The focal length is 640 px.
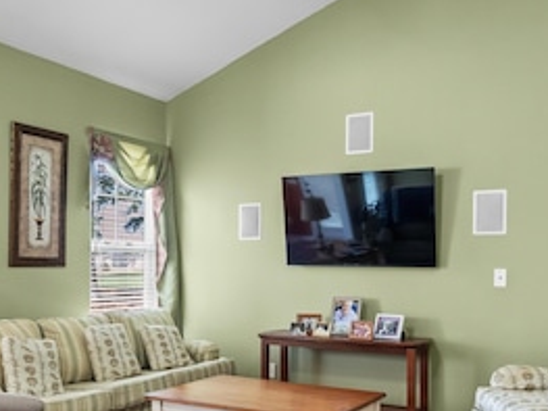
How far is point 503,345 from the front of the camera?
418 cm

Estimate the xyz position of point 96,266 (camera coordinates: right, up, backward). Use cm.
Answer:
(-144, -51, -525)

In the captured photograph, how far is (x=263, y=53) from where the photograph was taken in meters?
5.31

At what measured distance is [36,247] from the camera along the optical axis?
15.1 ft

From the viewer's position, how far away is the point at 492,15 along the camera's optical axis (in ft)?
14.5

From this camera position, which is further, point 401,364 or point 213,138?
point 213,138

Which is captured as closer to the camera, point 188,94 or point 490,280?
point 490,280

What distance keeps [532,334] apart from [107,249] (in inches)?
133

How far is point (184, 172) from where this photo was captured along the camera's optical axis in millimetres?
5677

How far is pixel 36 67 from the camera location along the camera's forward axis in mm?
4736

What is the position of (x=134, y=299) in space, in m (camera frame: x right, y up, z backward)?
(-1.21, -0.83, -5.56)

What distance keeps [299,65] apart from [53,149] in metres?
1.97

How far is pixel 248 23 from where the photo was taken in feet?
16.4

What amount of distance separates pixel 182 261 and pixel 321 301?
1.39 m

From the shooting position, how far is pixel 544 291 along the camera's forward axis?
4084 millimetres

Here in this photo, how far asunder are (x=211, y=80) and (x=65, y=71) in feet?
3.97

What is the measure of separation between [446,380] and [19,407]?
9.94ft

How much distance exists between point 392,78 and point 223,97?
1.49 meters

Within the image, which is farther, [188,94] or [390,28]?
[188,94]

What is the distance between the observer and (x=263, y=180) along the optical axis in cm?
523

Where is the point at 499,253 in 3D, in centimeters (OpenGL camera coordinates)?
(152, -33, -426)
